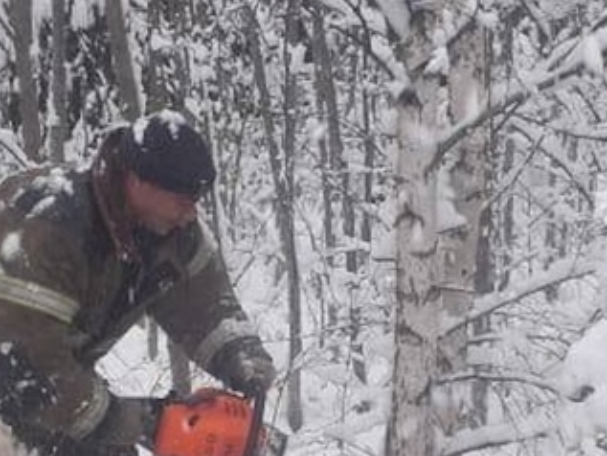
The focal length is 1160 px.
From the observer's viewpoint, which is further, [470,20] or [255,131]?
[255,131]

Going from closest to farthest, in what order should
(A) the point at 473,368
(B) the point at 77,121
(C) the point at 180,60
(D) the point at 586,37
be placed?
(D) the point at 586,37, (A) the point at 473,368, (C) the point at 180,60, (B) the point at 77,121

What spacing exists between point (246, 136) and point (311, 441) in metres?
5.58

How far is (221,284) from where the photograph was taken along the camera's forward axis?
13.9ft

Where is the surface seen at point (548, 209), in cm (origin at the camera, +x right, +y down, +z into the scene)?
(180, -13, 865)

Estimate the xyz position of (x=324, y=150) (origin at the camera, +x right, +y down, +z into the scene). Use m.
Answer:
(0.17, -0.65, 9.75)

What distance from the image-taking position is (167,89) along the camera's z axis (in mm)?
9213

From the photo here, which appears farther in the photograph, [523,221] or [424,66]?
[523,221]

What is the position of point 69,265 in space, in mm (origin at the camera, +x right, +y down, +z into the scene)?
(-727, 116, 3578)

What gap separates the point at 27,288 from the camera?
3.39m

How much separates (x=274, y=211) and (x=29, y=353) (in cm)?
659

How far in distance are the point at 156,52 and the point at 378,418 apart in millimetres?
5315

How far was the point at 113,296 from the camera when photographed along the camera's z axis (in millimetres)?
3898

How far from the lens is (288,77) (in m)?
8.40

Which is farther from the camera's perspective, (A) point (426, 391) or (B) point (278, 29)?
(B) point (278, 29)

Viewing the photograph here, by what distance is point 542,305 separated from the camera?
5.57 metres

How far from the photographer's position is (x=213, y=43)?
9.48m

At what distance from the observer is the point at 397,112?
12.3 ft

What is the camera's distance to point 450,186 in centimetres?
435

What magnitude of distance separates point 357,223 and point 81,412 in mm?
8864

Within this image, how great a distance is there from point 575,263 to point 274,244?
6405mm

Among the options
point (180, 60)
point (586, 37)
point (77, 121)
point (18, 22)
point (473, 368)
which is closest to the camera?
point (586, 37)

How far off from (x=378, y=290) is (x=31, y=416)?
3.51 meters
